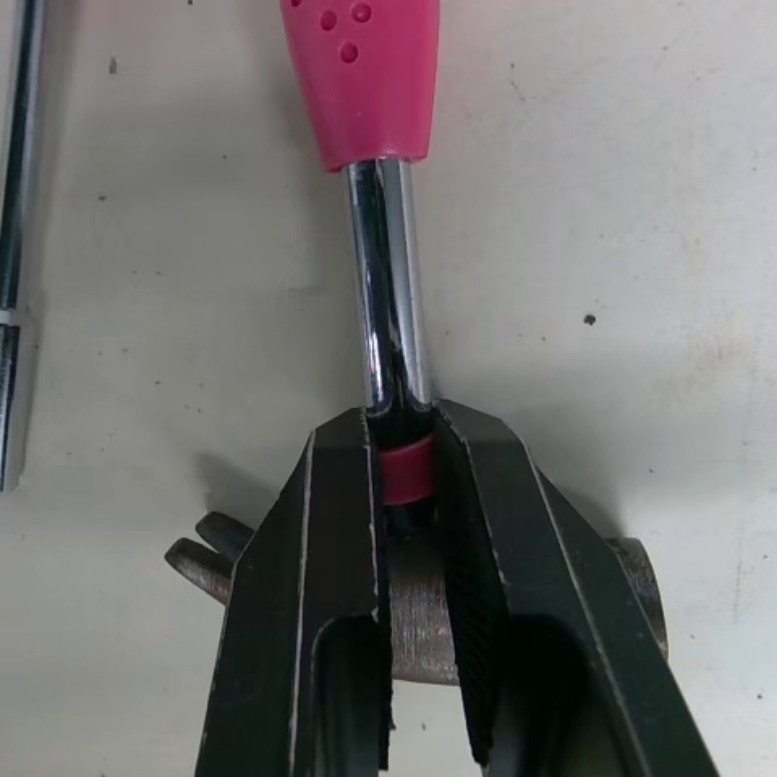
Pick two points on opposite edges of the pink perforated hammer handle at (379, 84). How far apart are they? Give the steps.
True size: about 1.7 cm
Endpoints: (301, 84), (433, 84)
Apparent size = 433 - 301 = 132 px
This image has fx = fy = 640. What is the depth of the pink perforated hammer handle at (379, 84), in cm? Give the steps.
Depth = focal length * true size / apparent size = 640 * 1.7 / 132 = 8.2 cm
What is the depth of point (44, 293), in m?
0.106
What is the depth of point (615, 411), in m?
0.093
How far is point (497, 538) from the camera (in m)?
0.064
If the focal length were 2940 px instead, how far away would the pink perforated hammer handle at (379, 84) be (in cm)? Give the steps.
Depth = focal length * true size / apparent size = 2940 * 1.7 / 132 = 37.9 cm
